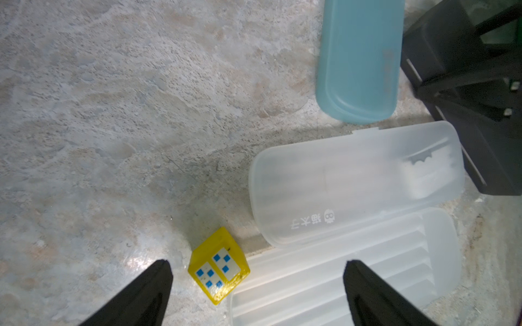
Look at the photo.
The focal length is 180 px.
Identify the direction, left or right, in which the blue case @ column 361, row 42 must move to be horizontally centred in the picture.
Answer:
left
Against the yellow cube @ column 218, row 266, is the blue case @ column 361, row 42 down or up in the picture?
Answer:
up
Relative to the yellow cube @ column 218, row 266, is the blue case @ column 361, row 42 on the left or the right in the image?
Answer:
right
